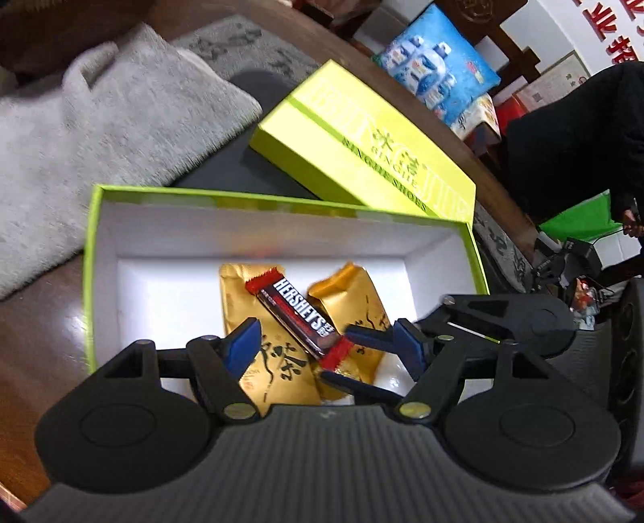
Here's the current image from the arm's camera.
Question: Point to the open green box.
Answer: (92,250)

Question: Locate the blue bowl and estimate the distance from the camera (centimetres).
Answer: I can't tell, because I don't see any blue bowl.

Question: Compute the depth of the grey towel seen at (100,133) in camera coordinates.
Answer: 18.1 cm

